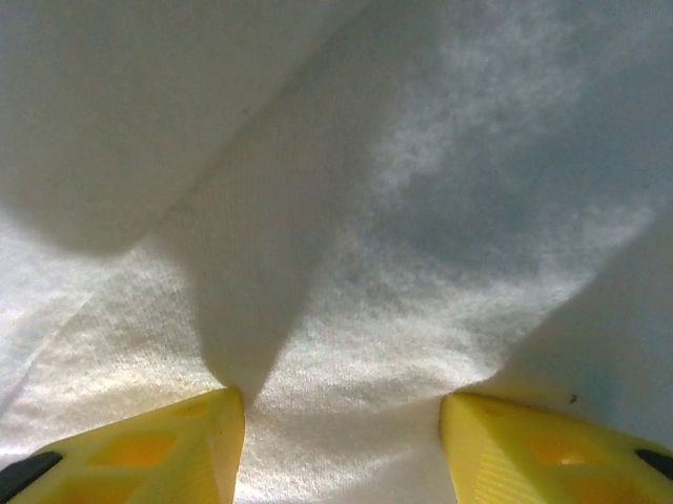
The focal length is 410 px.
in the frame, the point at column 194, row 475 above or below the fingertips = below
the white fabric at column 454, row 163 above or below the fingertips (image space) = above
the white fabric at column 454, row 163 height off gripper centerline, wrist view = 57 mm up
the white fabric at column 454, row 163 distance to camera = 64 mm
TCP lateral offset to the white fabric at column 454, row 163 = 17 mm right
